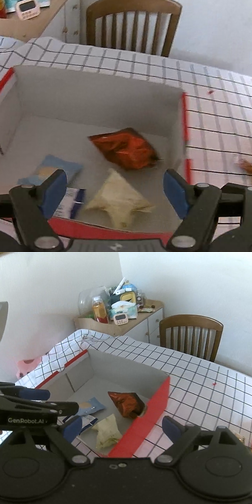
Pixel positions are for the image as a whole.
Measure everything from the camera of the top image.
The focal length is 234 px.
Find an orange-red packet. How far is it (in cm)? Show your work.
Pixel: (124, 149)
Edge pixels: (119, 130), (128, 169)
Size in the image = √((128 − 119)² + (169 − 130)²) = 40 px
Real size ≈ 5.7 cm
Depth = focal length × real size / size in the image = 234 × 5.7 / 40 = 33.3 cm
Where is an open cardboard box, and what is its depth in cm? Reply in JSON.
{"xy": [181, 116], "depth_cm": 31.8}
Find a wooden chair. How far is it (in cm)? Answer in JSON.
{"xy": [137, 20], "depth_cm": 95.7}
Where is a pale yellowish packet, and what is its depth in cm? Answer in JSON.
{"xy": [118, 200], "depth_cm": 28.1}
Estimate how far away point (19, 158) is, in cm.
35.2
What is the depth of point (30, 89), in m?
0.372
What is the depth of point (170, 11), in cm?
92.1
